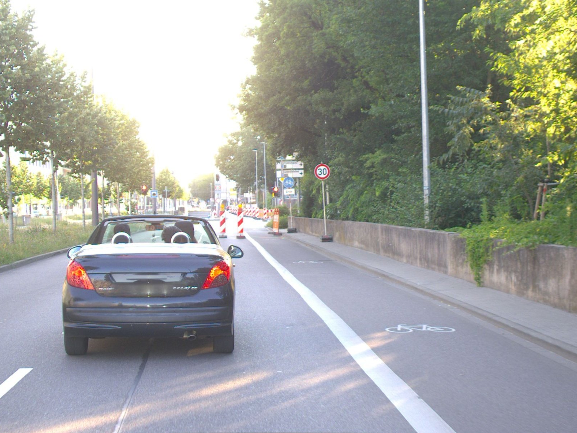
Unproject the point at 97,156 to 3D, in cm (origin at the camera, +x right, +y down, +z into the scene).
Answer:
(-883, -278, 5694)

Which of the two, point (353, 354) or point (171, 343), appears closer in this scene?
point (171, 343)

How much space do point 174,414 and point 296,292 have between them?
1224 centimetres

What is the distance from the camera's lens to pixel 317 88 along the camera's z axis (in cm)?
5082

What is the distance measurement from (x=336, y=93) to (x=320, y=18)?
21.3 feet

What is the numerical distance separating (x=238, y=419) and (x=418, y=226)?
73.2ft

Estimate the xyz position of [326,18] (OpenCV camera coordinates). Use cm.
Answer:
(120, -621, 3913)

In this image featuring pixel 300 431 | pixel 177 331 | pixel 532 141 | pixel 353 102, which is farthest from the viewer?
pixel 353 102

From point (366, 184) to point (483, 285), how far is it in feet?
73.9

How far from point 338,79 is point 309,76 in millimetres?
1717

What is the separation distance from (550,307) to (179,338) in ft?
21.6

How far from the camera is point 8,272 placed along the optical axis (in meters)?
26.4

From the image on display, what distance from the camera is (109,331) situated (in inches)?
441

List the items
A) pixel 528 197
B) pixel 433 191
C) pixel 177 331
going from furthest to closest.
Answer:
pixel 433 191 > pixel 528 197 > pixel 177 331

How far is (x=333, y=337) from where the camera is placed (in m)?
13.8

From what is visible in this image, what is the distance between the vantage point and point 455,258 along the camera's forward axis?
76.6ft

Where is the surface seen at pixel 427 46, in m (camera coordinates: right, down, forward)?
(3.50, -4.23, 31.06)

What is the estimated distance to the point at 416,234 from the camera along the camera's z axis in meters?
28.1

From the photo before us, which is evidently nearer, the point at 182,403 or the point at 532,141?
the point at 182,403

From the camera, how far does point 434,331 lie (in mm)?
14518

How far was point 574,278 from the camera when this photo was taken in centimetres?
1522

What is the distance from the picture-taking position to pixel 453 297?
18.4 m

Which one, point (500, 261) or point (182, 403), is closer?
point (182, 403)
